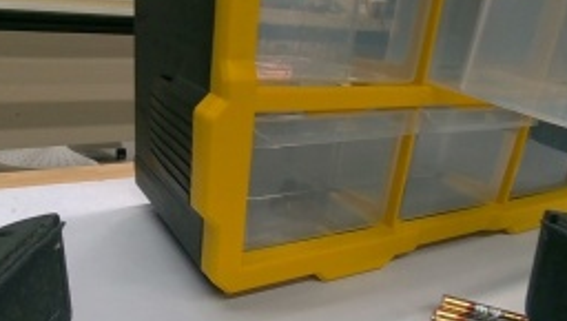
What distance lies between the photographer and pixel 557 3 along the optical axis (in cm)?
26.3

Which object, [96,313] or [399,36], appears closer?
[96,313]

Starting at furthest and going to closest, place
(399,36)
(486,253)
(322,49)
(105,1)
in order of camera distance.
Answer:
1. (105,1)
2. (486,253)
3. (399,36)
4. (322,49)

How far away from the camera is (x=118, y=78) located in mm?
1328

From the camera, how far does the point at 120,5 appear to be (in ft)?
3.897

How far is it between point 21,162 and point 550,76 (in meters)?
1.220

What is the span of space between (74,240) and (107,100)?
1092 millimetres

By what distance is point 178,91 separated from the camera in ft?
0.897

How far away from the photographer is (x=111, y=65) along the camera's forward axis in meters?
1.308

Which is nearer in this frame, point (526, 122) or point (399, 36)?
point (399, 36)

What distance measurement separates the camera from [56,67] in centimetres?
123.0

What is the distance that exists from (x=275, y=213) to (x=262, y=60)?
89mm

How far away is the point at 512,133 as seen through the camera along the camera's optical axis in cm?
38.0

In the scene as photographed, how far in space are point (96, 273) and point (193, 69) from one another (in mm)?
137

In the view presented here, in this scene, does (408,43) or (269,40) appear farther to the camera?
(408,43)

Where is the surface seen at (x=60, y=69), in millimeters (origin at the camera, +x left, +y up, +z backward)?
(583, 237, -1237)

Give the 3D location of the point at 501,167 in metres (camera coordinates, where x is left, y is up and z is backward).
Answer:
(-0.169, -0.006, -0.389)

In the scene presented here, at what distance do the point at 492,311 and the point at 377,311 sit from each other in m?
0.062

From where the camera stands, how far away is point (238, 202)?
24.5cm

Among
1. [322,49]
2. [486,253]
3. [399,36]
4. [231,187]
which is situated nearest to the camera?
[231,187]

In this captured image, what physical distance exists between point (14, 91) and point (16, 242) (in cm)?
129.7

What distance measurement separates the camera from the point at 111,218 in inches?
13.85

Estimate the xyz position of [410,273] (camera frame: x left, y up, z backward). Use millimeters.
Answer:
(-85, -76, -324)
